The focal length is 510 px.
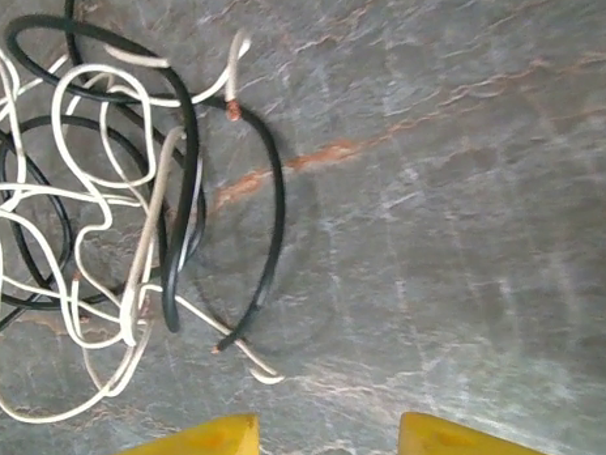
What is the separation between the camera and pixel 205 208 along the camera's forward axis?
0.170m

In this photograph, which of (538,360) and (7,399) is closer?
(538,360)

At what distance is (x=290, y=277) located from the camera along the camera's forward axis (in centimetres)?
15.3

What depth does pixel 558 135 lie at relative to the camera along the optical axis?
0.368ft

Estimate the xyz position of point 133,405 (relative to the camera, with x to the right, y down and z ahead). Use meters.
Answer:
(-0.064, 0.068, 0.195)

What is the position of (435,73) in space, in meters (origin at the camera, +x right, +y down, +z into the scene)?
(0.033, -0.038, 0.128)

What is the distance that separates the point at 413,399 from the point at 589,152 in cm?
7.4

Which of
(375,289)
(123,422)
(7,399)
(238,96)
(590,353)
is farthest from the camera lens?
(7,399)

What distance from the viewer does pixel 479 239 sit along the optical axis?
12.2cm

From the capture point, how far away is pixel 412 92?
0.131m

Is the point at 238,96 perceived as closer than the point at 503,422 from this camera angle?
No

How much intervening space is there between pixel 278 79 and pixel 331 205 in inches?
1.65

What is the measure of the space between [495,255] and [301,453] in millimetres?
84

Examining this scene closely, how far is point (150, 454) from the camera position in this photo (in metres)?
0.074

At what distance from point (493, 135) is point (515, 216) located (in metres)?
0.020

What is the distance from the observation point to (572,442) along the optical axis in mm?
111

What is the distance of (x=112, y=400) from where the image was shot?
20.2cm

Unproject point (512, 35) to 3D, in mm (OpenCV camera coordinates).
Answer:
(49, -44, 117)

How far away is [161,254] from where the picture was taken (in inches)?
6.92

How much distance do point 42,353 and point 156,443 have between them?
0.179 meters

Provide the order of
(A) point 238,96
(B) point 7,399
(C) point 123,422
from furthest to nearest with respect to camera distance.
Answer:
(B) point 7,399, (C) point 123,422, (A) point 238,96

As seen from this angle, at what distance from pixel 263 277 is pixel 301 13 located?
0.078 meters
